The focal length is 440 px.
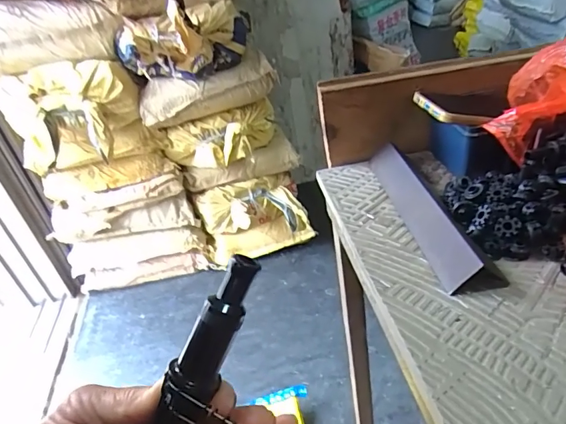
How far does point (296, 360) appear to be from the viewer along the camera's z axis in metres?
1.317

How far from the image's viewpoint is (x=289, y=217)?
1664mm

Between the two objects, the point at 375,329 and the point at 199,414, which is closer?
the point at 199,414

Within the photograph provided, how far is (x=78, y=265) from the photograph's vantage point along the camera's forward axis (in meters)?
1.677

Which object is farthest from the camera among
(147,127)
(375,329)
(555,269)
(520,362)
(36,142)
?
(147,127)

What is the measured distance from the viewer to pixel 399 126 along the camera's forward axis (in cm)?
50.5

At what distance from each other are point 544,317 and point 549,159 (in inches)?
7.18

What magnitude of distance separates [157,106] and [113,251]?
558mm

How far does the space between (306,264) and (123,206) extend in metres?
0.692

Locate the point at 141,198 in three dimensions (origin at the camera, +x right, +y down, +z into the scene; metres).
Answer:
(-0.480, -0.039, 1.597)

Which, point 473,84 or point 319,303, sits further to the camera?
point 319,303

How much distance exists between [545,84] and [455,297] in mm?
283

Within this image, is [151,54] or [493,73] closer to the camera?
[493,73]

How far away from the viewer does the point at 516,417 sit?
0.747 ft

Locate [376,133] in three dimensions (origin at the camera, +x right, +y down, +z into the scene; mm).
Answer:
(111, -90, 515)

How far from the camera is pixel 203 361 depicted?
18.6 cm

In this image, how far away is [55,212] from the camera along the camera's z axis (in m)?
1.569

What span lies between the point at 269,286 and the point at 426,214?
4.364 ft

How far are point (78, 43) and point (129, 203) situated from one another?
1.620 feet

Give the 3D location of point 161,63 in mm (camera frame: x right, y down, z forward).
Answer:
(-354, -439, 1432)

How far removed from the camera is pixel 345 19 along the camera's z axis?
200.7cm

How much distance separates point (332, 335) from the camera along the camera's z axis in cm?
136.4

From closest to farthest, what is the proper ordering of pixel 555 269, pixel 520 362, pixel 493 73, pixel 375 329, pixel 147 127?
pixel 520 362, pixel 555 269, pixel 493 73, pixel 375 329, pixel 147 127
